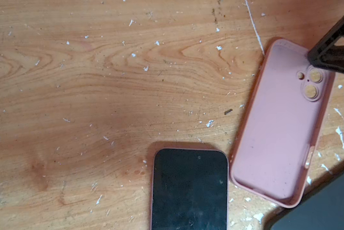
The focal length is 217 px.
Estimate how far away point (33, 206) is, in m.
0.194
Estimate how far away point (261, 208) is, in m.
0.215
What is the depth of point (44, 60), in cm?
20.7
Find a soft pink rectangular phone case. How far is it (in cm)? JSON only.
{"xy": [280, 135], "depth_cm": 22.5}
